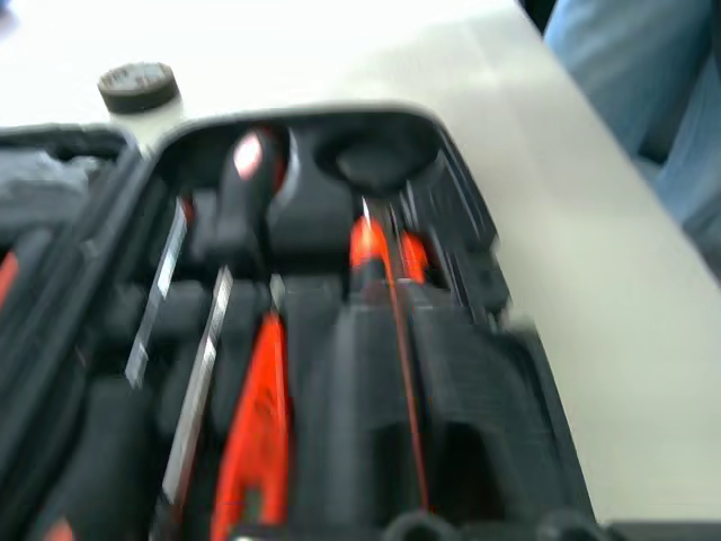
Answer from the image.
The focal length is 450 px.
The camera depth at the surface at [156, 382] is 14.0 centimeters.
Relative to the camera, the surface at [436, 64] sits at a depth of 33.4 centimeters.
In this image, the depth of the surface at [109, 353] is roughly 14.8 centimeters.
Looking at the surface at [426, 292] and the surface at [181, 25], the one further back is the surface at [181, 25].
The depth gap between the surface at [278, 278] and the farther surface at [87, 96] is 16.3 centimeters.
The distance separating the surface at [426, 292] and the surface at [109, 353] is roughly 11.5 centimeters.
